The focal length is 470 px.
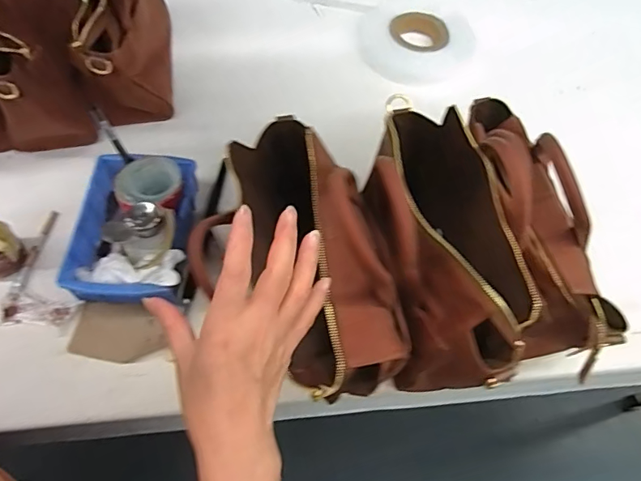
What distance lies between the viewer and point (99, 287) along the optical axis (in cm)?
52.7

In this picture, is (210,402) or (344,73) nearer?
(210,402)

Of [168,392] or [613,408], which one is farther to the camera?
[613,408]

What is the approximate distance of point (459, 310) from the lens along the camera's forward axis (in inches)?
16.33

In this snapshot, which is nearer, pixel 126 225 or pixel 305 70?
pixel 126 225

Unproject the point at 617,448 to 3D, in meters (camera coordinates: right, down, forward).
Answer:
(0.854, 0.600, 1.401)

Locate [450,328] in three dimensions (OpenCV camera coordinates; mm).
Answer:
(115, 78, 425)

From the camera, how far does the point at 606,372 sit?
59.1 centimetres

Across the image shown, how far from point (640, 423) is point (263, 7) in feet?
4.949

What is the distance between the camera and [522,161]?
16.92 inches

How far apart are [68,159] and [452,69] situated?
0.642m

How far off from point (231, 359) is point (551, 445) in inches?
54.37

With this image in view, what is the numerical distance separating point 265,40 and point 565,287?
2.184ft

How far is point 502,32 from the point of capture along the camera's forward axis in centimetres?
88.0

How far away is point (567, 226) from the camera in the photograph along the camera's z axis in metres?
0.487

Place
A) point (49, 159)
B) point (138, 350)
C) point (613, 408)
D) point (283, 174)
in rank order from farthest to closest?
point (613, 408)
point (49, 159)
point (138, 350)
point (283, 174)

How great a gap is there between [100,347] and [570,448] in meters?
1.351

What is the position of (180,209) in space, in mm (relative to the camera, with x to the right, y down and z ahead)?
(-175, -39, 581)

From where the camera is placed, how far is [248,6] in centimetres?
89.0

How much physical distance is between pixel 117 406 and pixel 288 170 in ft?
1.066

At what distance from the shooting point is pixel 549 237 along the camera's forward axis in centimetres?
49.3

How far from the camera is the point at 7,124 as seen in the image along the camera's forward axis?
631 mm

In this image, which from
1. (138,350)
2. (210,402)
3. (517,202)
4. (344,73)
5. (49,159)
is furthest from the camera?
(344,73)
